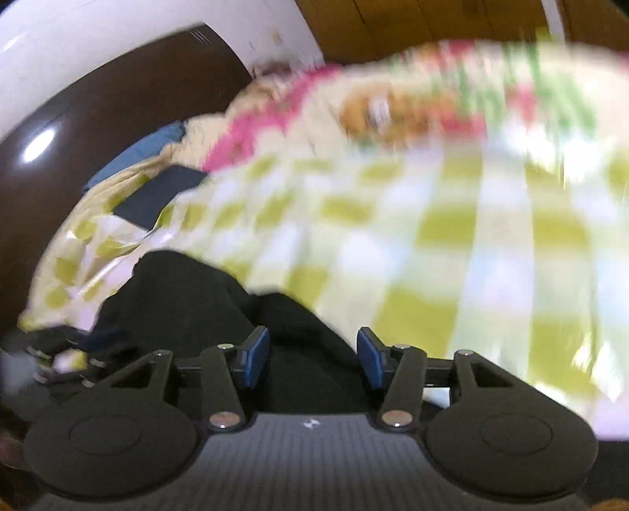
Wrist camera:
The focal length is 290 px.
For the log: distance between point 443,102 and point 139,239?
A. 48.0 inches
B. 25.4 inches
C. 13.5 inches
B
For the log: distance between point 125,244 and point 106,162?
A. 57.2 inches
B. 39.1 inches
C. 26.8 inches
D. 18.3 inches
D
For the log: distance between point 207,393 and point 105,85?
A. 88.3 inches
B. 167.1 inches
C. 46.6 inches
C
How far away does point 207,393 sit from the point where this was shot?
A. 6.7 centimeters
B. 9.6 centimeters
A
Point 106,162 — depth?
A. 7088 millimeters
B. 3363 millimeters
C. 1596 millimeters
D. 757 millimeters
D
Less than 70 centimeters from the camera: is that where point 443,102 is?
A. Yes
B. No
A
